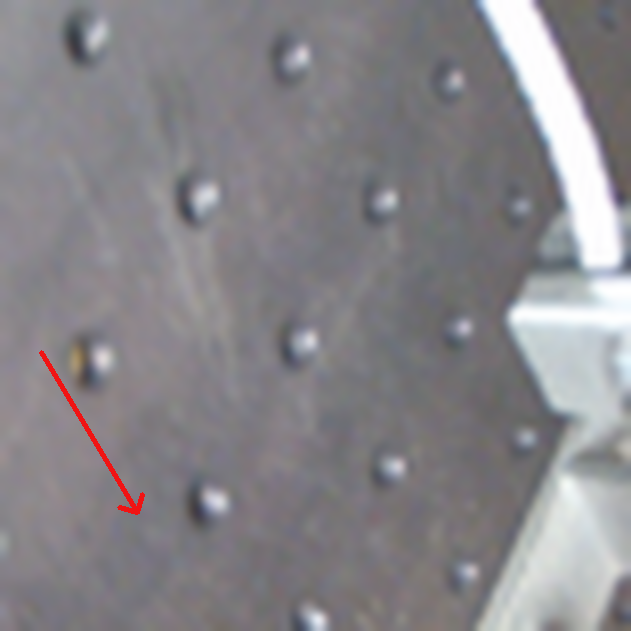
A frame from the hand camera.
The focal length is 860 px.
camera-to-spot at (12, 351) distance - 0.115 metres
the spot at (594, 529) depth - 0.179 metres
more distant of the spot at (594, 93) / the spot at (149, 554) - the spot at (594, 93)
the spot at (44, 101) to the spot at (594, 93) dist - 0.123 metres
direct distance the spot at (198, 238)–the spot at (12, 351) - 0.032 metres
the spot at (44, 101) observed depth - 0.117 metres
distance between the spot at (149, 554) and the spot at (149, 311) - 0.027 metres
